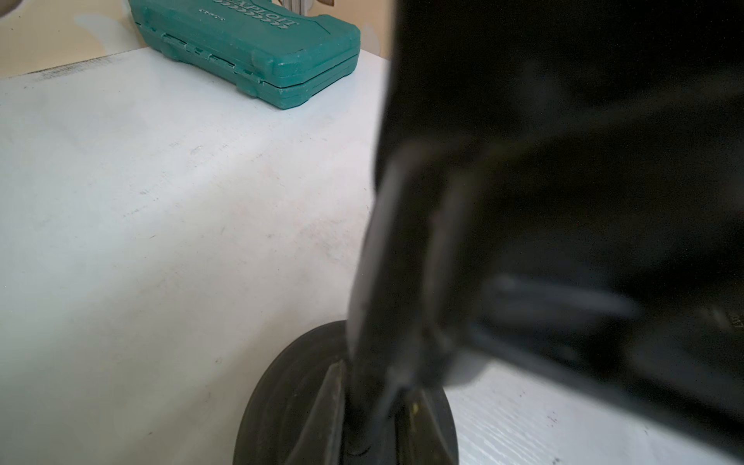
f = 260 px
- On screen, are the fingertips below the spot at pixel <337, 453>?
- No.
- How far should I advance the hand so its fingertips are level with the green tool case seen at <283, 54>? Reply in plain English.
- The green tool case seen at <283, 54>: 272 millimetres.
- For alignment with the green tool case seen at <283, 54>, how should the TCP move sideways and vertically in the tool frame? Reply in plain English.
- Move the gripper 96 millimetres left and 123 millimetres up.
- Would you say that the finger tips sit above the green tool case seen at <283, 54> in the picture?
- No.
